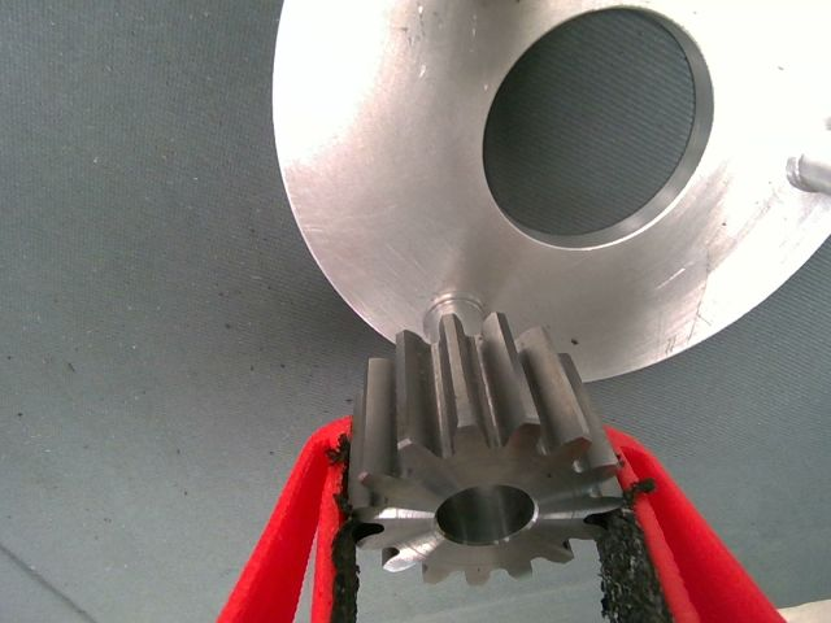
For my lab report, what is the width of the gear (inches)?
1.5

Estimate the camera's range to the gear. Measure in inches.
2.8

